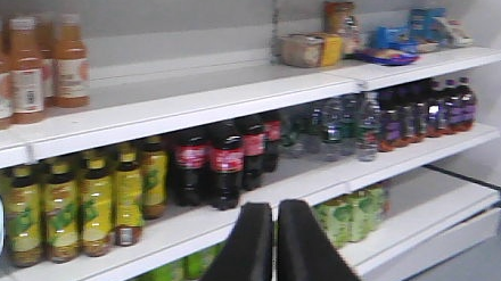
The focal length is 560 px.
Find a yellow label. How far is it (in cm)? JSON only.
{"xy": [129, 182], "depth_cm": 121.8}
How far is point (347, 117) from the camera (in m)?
1.796
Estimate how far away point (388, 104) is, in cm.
191.9
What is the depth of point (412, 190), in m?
2.276
